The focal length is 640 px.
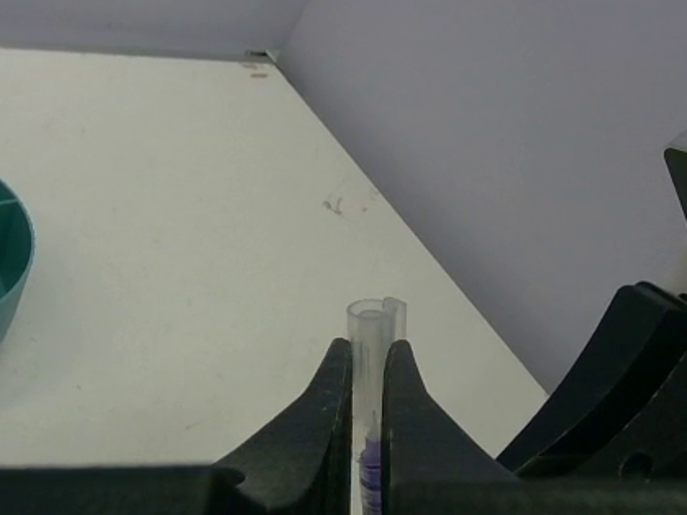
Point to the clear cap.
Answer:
[374, 315]

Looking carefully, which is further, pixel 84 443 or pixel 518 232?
pixel 518 232

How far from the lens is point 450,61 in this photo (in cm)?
78.6

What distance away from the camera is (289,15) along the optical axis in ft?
2.993

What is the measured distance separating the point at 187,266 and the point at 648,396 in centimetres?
45.7

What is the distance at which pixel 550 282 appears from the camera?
743 mm

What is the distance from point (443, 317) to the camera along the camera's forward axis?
0.716m

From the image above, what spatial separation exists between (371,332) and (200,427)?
370 mm

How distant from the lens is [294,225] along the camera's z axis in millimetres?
692

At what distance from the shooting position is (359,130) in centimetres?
89.2

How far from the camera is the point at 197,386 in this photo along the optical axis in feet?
1.642

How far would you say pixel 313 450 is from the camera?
0.290ft

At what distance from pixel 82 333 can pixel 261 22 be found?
1.844ft

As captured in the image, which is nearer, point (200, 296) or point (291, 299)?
point (200, 296)

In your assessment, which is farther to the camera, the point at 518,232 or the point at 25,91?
the point at 518,232

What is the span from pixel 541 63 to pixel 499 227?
7.71 inches

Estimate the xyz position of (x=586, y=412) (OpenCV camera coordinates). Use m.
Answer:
(0.073, 0.046, 0.184)

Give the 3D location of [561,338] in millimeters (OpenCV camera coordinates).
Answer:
(262, 97, 744)
